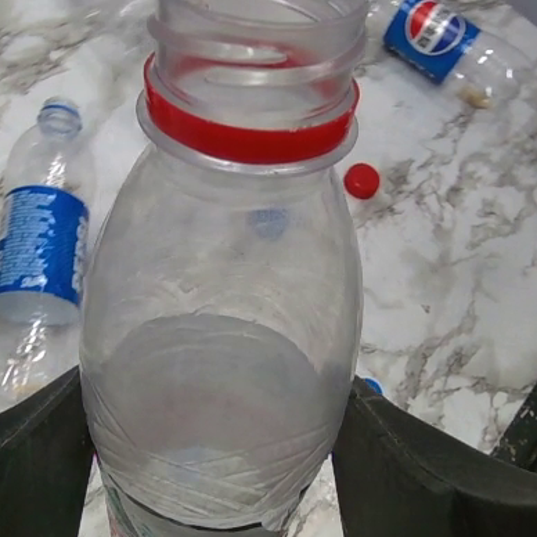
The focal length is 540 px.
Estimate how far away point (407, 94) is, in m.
0.545
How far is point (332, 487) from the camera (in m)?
0.381
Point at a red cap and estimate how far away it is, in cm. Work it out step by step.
Pixel: (363, 179)
Endpoints: (350, 168), (374, 193)
Size in the image = √((374 − 350)² + (193 − 168)²) = 35 px
Physical size ≈ 3.1 cm
Depth = focal length × physical size / size in the image = 540 × 3.1 / 35 = 47.8 cm
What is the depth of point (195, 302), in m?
0.089
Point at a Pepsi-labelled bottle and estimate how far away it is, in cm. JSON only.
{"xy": [456, 54], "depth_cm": 51.5}
